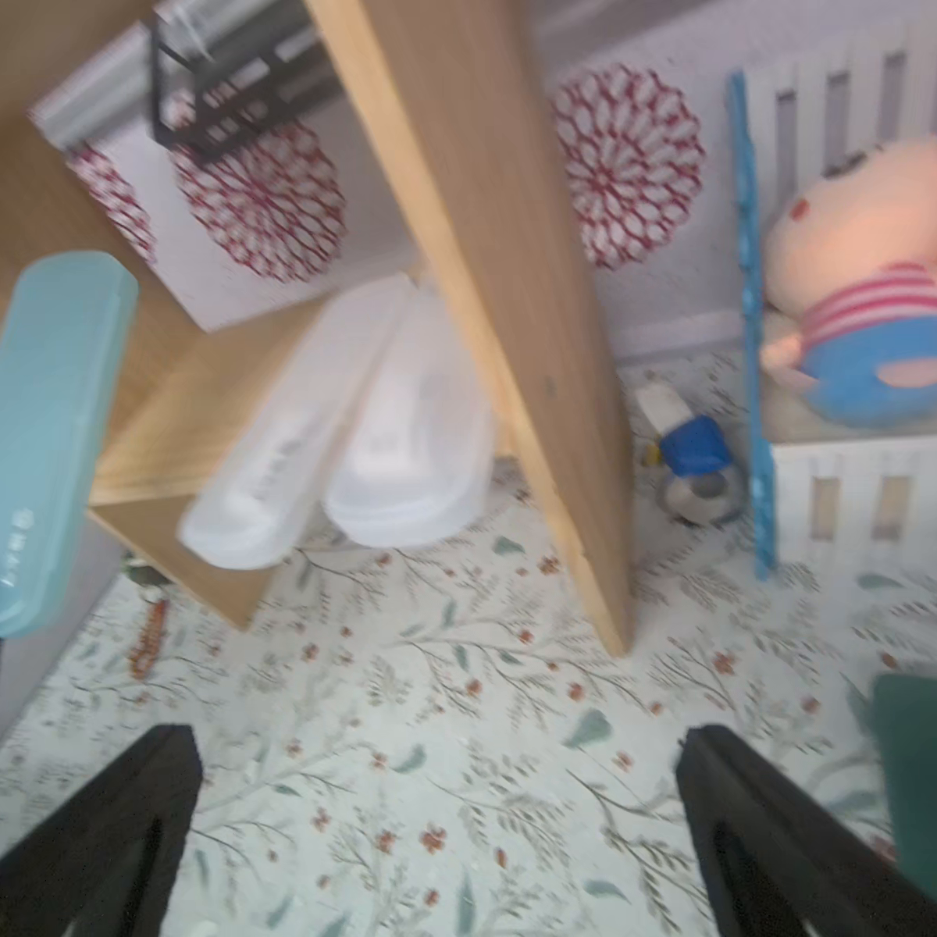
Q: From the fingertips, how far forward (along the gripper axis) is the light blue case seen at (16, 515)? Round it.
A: 18 centimeters
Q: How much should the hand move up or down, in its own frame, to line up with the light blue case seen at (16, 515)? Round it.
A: down by 7 centimeters
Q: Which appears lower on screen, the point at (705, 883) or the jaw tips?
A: the point at (705, 883)
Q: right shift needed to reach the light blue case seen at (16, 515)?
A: no
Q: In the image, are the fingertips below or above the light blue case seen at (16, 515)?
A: below
